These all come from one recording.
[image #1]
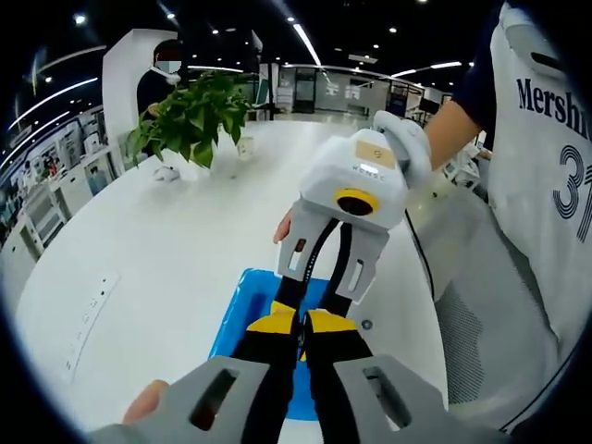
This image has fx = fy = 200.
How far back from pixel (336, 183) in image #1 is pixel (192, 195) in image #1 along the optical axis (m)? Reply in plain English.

The difference in camera distance, pixel (192, 195) in image #1 minus pixel (336, 183) in image #1, is 0.375 meters.

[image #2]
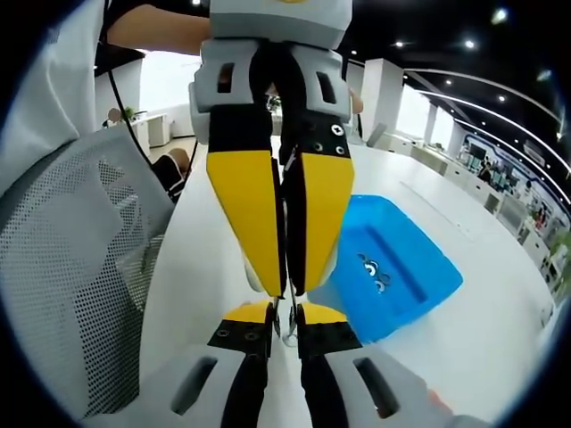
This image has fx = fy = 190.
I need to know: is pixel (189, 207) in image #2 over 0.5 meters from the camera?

nope

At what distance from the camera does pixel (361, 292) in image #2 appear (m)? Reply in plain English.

Pixel (361, 292) in image #2 is at a depth of 0.133 meters.

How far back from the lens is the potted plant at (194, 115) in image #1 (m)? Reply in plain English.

The distance from the camera to the potted plant at (194, 115) in image #1 is 0.368 meters.

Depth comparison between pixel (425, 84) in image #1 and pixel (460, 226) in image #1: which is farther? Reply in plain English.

Comparing how far pixel (425, 84) in image #1 and pixel (460, 226) in image #1 are from the camera, the farther is pixel (425, 84) in image #1.

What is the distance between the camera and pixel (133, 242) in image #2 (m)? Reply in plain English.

Looking through the camera, pixel (133, 242) in image #2 is about 0.184 meters away.

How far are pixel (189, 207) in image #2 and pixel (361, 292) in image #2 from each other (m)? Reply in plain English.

The real-world distance between pixel (189, 207) in image #2 and pixel (361, 292) in image #2 is approximately 0.255 meters.

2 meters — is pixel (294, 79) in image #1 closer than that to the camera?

nope

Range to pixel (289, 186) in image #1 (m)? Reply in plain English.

In camera coordinates, pixel (289, 186) in image #1 has a depth of 0.536 meters.

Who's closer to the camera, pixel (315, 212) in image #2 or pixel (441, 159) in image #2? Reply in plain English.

Looking at pixel (315, 212) in image #2 and pixel (441, 159) in image #2, the camera sits closer to pixel (315, 212) in image #2.

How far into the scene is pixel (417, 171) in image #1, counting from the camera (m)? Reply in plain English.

Pixel (417, 171) in image #1 has a depth from the camera of 0.110 meters.

